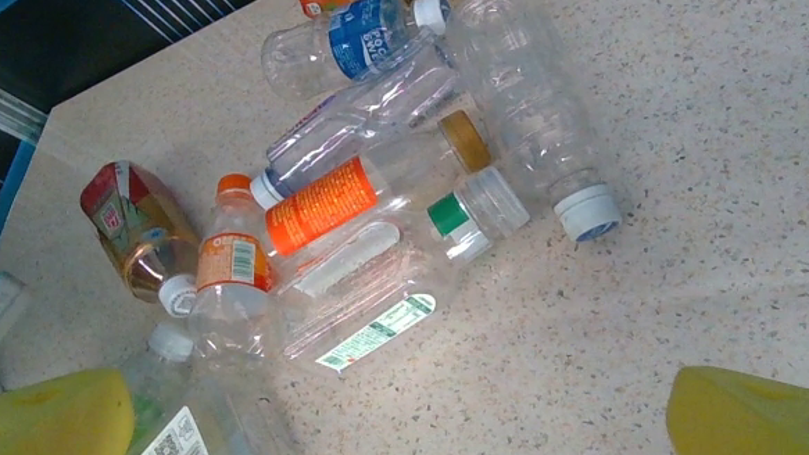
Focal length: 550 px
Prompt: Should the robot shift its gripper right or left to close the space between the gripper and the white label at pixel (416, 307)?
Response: right

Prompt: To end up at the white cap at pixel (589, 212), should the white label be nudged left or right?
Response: right

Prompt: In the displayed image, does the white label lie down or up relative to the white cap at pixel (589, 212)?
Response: down

